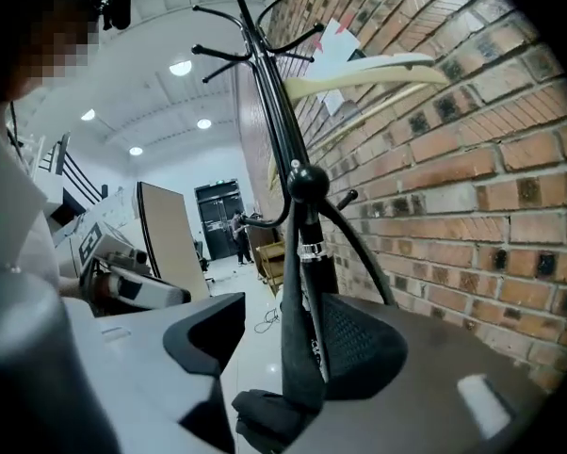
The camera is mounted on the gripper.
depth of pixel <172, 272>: 56 inches.
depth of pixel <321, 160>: 25 inches.
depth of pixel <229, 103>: 164 inches.
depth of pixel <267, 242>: 89 inches.
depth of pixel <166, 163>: 192 inches.
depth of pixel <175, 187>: 199 inches.
